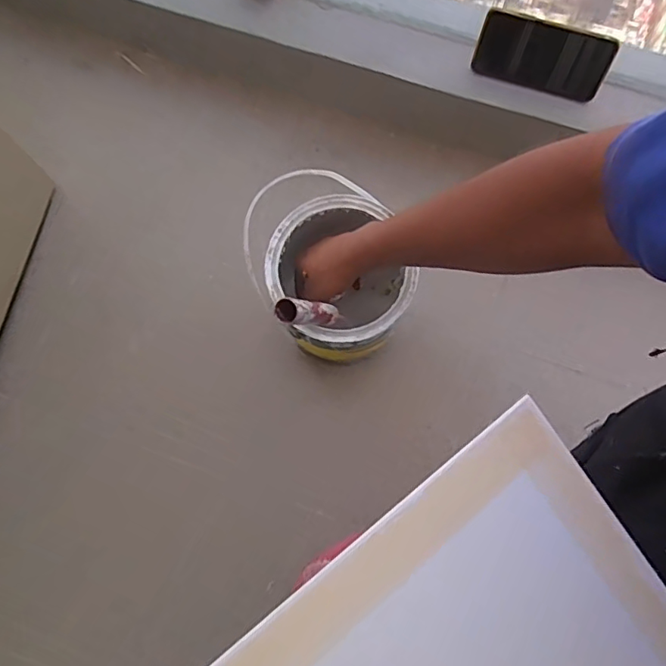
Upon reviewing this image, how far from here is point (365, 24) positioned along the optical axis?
72.8 centimetres

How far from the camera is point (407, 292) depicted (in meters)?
0.571

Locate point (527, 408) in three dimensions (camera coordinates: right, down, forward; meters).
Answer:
(0.094, 0.036, 0.255)

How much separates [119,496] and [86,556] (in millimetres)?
85

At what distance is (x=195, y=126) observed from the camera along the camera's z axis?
0.761m

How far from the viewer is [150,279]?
2.498 feet

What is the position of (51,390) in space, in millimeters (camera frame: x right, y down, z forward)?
(-402, 83, 754)

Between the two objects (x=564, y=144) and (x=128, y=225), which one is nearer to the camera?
(x=564, y=144)

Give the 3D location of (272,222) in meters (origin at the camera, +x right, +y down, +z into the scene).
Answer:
(-0.086, -0.158, 0.753)

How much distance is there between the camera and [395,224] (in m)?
0.487

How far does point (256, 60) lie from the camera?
30.31 inches

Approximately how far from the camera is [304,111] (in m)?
0.804

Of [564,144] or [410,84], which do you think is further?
[410,84]

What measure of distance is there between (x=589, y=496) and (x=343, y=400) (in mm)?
503

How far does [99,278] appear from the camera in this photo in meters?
0.770

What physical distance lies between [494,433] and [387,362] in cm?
51.5

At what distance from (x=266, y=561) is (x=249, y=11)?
0.748 m

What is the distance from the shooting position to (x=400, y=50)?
0.716 meters

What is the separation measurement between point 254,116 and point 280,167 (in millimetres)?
91

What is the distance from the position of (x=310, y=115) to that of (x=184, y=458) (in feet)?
1.761

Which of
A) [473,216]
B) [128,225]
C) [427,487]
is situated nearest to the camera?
[427,487]

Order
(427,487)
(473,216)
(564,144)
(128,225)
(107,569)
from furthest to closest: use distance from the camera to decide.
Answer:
(128,225)
(107,569)
(473,216)
(564,144)
(427,487)

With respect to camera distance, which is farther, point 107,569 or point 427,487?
point 107,569
